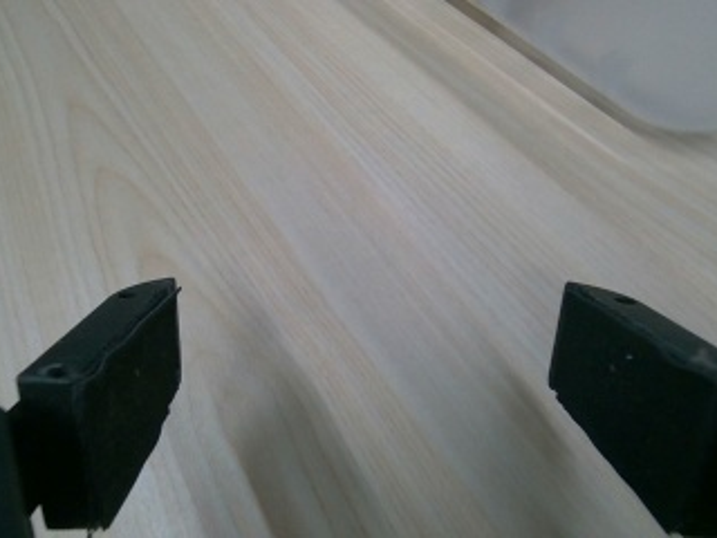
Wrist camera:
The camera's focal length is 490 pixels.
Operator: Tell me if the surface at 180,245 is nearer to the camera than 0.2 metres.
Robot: yes
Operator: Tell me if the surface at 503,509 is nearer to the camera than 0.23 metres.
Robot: yes
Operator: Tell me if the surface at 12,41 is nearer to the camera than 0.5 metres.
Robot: yes
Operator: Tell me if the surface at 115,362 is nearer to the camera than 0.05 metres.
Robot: no
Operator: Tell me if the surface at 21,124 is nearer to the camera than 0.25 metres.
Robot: yes
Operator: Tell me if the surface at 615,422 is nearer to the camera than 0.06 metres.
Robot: no
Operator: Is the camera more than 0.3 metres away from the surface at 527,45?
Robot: no
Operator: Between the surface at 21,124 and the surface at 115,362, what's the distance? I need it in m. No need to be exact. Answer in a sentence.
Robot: The real-world distance between the surface at 21,124 and the surface at 115,362 is approximately 0.16 metres.
